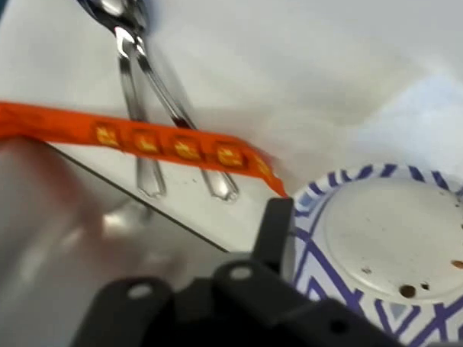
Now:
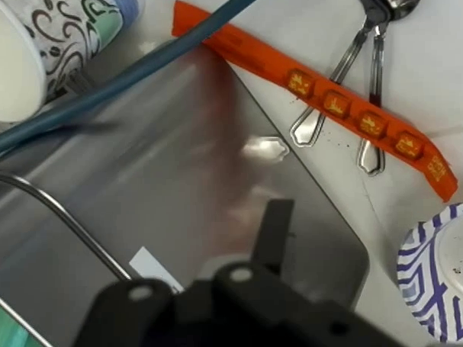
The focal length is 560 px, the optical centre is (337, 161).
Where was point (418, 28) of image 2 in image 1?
[172, 30]
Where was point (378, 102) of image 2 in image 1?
[186, 124]
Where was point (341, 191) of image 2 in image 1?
[216, 229]
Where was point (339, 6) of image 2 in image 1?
[96, 41]
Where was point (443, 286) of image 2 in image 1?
[357, 292]
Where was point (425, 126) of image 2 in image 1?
[239, 130]
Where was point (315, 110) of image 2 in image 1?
[142, 157]
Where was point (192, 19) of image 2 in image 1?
out of view
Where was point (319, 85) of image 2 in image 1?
[123, 130]
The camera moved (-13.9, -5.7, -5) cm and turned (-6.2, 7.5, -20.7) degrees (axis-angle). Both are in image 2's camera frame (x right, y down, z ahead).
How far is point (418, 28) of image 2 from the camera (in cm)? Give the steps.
Match in image 1: (172, 30)
Lens distortion: small
Corrected for the turn = (172, 30) rotated by (6.2, -7.5, 20.7) degrees = (157, -111)
Shift in x = 157 − 418 = -261 px
Pixels from centre = 157 − 337 = -180 px
Depth = (focal length × move right − pixels from centre × move ahead) / shift = (560 × (-13.9) − (-180) × (-5)) / (-261) = (-7784 − 900) / (-261) = -8684 / (-261) = 33.3 cm
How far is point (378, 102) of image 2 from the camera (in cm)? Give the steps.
Match in image 1: (186, 124)
Lens distortion: small
Corrected for the turn = (186, 124) rotated by (6.2, -7.5, 20.7) degrees = (138, -8)
Shift in x = 138 − 378 = -240 px
Pixels from centre = 138 − 337 = -199 px
Depth = (focal length × move right − pixels from centre × move ahead) / shift = (560 × (-13.9) − (-199) × (-5)) / (-240) = (-7784 − 995) / (-240) = -8779 / (-240) = 36.6 cm
